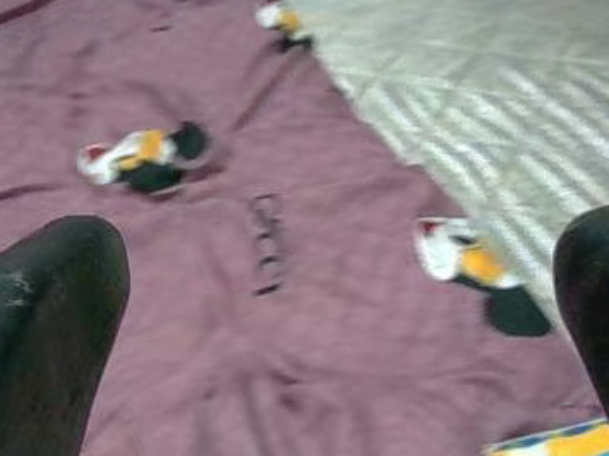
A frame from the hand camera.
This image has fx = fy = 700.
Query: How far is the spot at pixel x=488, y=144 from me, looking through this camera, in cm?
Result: 68.9
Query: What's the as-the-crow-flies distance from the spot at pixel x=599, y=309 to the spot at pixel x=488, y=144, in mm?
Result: 624
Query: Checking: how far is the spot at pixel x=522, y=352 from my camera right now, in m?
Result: 0.476
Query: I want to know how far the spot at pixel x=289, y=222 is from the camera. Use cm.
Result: 57.2
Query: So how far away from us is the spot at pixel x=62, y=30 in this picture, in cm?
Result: 88.5
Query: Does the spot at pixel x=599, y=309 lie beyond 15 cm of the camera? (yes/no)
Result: no
